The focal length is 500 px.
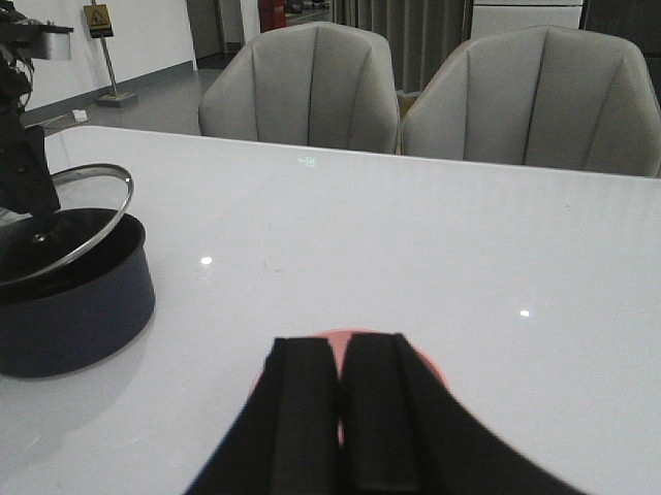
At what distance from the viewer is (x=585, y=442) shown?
1.189 ft

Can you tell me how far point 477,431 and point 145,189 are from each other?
79.8 cm

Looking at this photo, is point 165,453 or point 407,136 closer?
point 165,453

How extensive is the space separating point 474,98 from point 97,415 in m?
0.911

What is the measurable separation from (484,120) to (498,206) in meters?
0.430

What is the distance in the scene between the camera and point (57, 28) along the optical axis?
40.6 centimetres

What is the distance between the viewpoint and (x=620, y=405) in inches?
15.34

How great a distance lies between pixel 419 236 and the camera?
62.9cm

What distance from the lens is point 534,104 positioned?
3.411ft

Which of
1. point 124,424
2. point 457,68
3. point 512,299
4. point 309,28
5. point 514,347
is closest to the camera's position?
point 124,424

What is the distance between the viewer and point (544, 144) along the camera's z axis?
1035 mm

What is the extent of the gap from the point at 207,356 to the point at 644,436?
351 mm

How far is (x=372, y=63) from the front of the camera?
1.098m

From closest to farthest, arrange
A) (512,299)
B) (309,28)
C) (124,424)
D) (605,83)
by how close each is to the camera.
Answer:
(124,424)
(512,299)
(605,83)
(309,28)

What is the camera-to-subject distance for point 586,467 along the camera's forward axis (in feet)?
1.133

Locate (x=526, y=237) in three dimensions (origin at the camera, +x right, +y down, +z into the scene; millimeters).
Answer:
(232, 1, 614)

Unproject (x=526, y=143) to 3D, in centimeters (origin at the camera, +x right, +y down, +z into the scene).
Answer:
(39.9, -19.4, 106.0)

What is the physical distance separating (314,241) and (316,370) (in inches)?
20.87

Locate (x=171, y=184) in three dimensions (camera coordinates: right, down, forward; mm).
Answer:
(-260, -84, 813)

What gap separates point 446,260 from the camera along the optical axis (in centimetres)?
57.9

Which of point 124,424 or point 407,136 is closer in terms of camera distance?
point 124,424

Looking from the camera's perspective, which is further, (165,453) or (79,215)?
(79,215)

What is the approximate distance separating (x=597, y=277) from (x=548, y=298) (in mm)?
69
